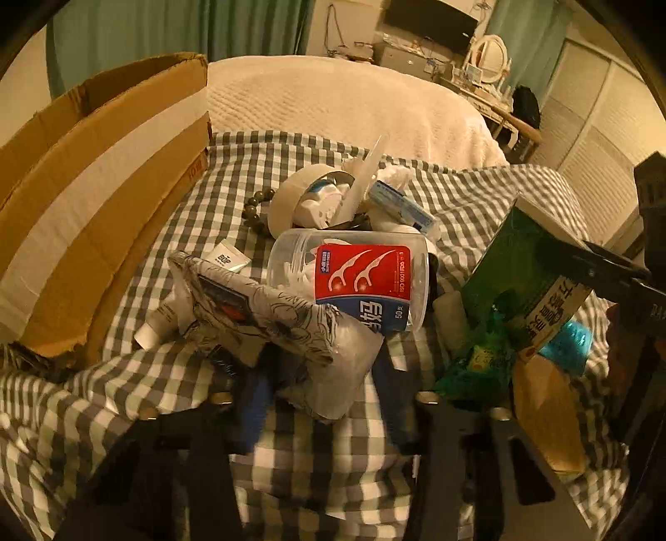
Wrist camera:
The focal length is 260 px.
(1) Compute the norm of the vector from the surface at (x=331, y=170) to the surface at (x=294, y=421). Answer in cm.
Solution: 17.5 cm
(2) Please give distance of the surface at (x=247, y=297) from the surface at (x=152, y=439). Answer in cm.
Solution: 6.0 cm
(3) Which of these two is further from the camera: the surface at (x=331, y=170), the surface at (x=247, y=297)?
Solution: the surface at (x=331, y=170)
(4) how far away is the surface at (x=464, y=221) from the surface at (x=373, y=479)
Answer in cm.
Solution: 26.2 cm
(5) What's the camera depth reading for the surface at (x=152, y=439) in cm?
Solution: 5.4 cm
